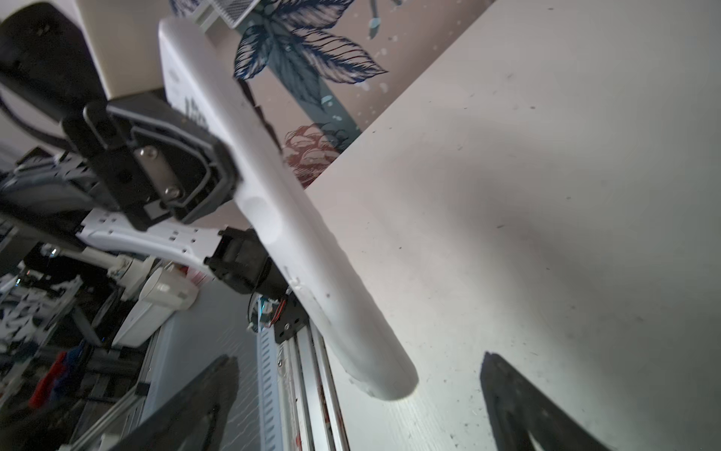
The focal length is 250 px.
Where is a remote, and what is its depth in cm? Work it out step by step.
Pixel: (312, 254)
Edges: (159, 24), (401, 398)
Apparent size = sqrt((401 - 159)^2 + (398 - 24)^2) = 445 px
Actual size ≈ 17.5 cm
Depth = focal length * actual size / apparent size = 250 * 17.5 / 445 = 9.8 cm
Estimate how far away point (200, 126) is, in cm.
10.4
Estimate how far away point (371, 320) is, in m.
0.116
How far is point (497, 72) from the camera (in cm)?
45.7
